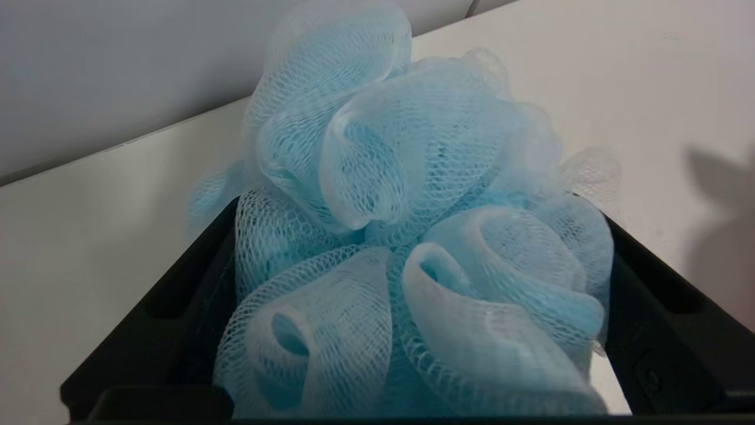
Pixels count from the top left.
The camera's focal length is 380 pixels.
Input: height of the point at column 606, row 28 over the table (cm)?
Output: About 0.0 cm.
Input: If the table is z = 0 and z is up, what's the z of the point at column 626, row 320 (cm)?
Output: About 9.9 cm.
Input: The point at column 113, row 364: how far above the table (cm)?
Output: About 10.5 cm.
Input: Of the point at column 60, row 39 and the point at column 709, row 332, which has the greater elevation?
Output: The point at column 709, row 332.
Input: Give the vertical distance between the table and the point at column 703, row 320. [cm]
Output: About 11.1 cm.
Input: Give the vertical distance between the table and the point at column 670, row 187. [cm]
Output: About 0.0 cm.
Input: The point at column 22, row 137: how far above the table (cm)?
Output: About 2.4 cm.
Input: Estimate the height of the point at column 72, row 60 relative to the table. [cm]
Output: About 5.5 cm.
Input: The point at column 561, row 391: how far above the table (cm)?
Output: About 11.5 cm.
